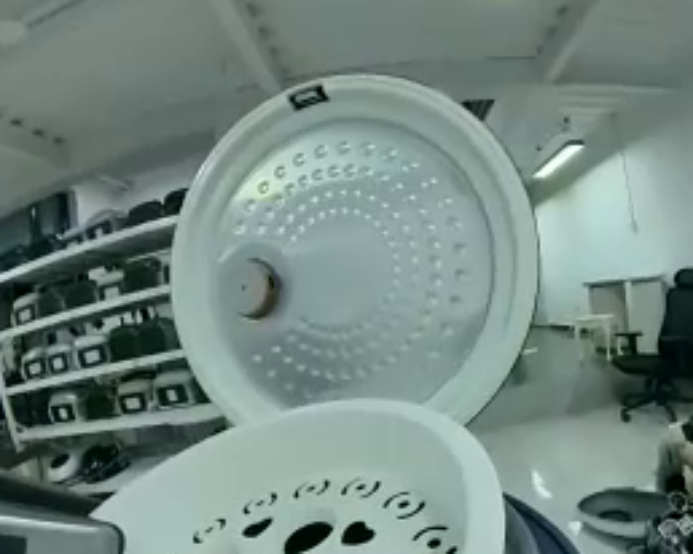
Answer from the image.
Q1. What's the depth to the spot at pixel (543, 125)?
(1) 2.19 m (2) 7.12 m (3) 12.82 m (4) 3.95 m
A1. (4) 3.95 m

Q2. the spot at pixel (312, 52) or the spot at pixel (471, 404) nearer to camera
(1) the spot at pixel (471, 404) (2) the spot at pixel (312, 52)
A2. (1) the spot at pixel (471, 404)

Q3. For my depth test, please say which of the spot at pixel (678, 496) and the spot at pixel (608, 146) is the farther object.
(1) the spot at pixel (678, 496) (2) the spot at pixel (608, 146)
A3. (2) the spot at pixel (608, 146)

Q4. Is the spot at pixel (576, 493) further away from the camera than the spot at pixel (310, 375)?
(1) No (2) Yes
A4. (2) Yes

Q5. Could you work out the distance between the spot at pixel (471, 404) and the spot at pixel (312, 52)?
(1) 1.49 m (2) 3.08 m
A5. (2) 3.08 m

